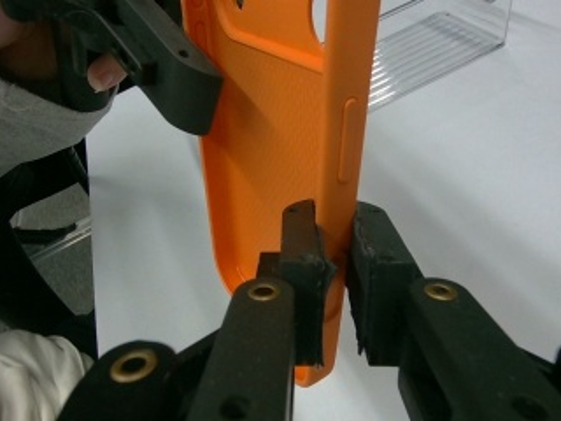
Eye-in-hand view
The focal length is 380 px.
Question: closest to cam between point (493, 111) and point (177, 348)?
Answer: point (177, 348)

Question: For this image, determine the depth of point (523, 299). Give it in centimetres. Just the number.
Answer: 18.5

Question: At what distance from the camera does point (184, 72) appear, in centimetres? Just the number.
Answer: 10.5

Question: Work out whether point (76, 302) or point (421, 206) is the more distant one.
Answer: point (76, 302)

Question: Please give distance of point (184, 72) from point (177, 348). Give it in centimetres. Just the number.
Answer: 17.8

